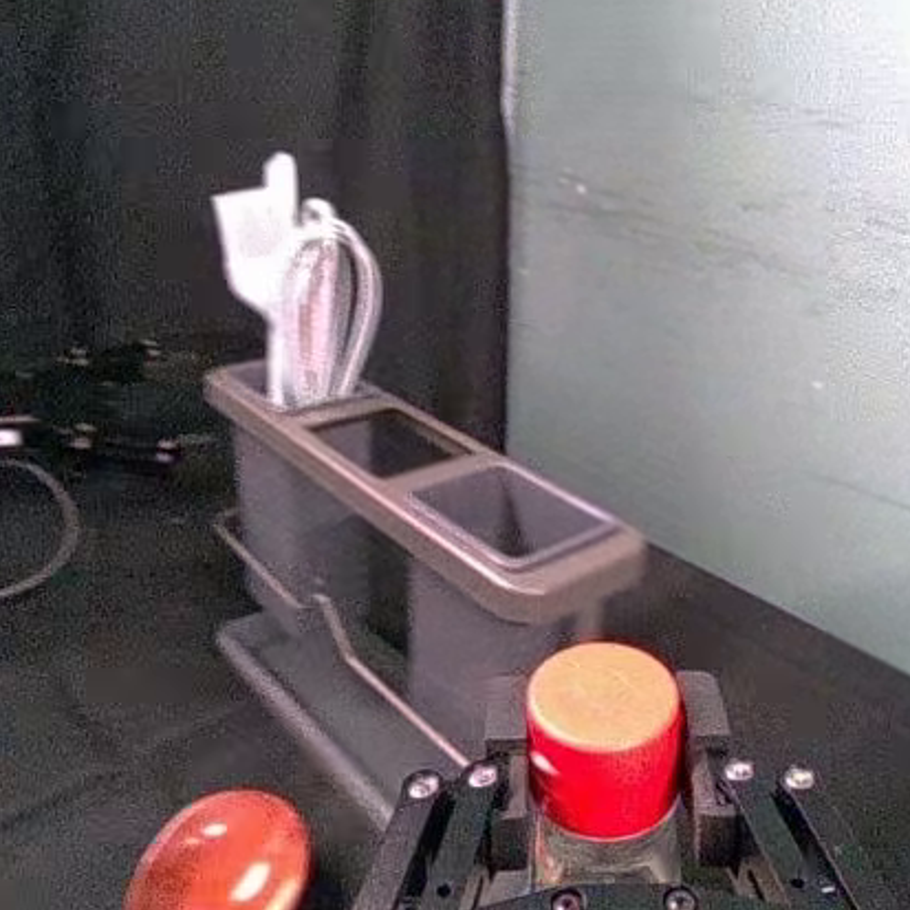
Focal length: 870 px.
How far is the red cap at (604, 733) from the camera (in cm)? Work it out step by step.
Physical size ≈ 3.0 cm
Endpoints: (604, 644), (604, 838)
Size in pixels = 838 - 644 = 194 px
Distance from the camera = focal length × physical size / size in pixels = 870 × 3.0 / 194 = 13.5 cm
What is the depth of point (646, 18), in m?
0.88
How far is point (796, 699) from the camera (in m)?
0.47
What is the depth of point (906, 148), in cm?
72.2
